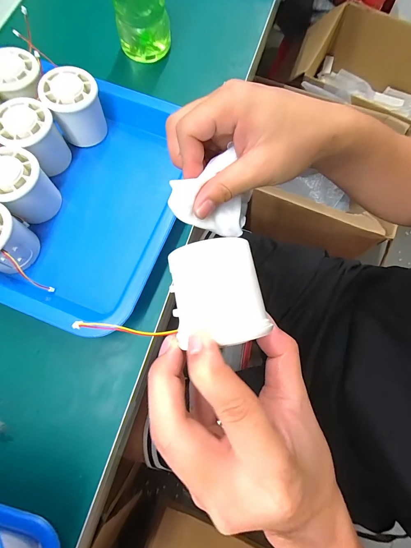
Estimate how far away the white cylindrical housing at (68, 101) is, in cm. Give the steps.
Edges: (52, 68), (101, 142)
True size ≈ 9.7 cm
Size in pixels = √((101 - 52)² + (142 - 68)²) = 89 px
Focal length ≈ 280 px
Distance from the camera = focal length · true size / size in pixels = 280 · 9.7 / 89 = 30.5 cm
